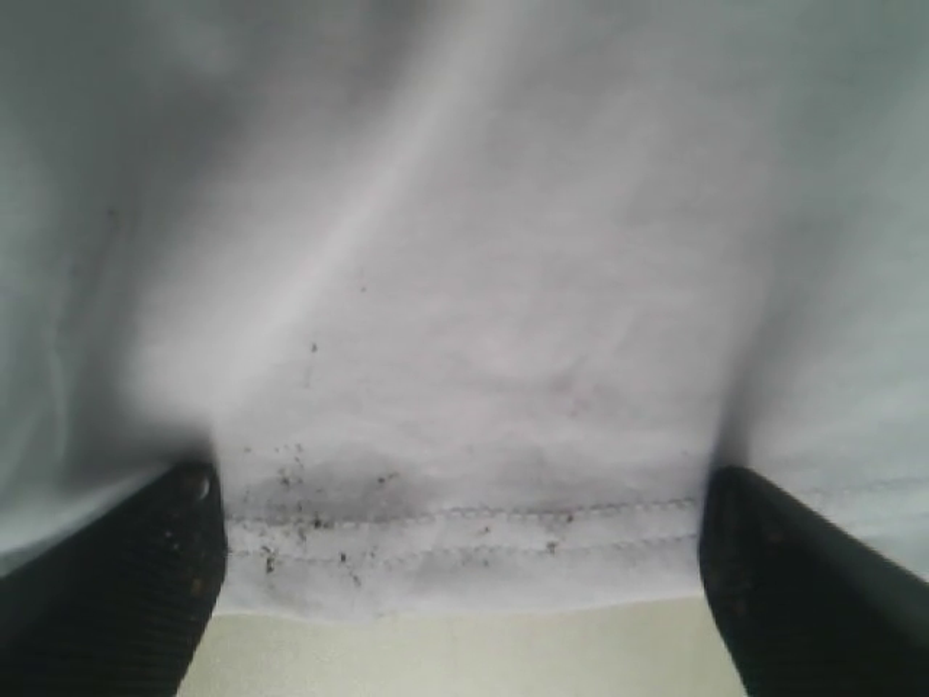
Input: Which way is the hem at (479, 530) from the fingertips, left or right, and how far in metres?
Output: 0.003 to the right
